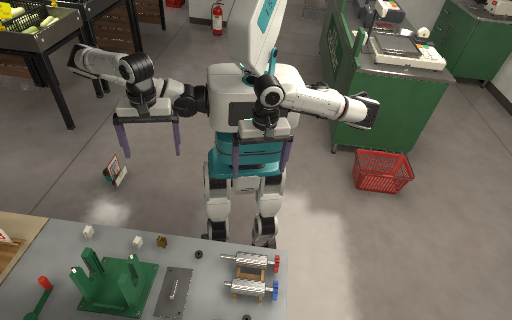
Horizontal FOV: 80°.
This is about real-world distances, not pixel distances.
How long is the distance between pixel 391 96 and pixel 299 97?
193.9 centimetres

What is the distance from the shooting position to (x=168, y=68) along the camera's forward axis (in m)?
3.755

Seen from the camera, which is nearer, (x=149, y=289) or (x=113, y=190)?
(x=149, y=289)

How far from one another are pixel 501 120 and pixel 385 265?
2733 millimetres

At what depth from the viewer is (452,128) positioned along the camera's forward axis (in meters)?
3.301

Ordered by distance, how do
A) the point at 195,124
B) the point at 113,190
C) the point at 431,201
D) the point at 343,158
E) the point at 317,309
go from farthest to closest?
the point at 195,124 → the point at 343,158 → the point at 431,201 → the point at 113,190 → the point at 317,309

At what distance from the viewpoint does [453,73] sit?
156.53 inches

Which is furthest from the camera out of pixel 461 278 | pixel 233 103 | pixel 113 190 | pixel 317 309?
pixel 113 190

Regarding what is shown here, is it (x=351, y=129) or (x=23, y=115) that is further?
(x=23, y=115)

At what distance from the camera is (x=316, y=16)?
5.721 meters

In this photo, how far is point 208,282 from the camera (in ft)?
3.429

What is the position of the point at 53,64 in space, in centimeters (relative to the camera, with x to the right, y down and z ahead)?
(-239.6, -113.0, 359.2)

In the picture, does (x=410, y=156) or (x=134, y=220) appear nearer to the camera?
(x=134, y=220)

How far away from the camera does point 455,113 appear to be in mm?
3539

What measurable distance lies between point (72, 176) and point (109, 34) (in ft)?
7.182

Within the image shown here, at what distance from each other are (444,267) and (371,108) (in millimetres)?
1793

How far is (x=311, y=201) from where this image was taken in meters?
2.374

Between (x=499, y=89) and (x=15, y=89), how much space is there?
18.475ft

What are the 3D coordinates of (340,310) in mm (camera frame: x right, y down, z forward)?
(496, 883, 1780)

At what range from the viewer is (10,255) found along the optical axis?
105.1 centimetres

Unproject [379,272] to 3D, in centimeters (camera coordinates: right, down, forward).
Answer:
(80.5, 73.3, 197.9)

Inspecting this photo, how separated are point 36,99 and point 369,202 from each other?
3.314m

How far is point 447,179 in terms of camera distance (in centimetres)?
269.2
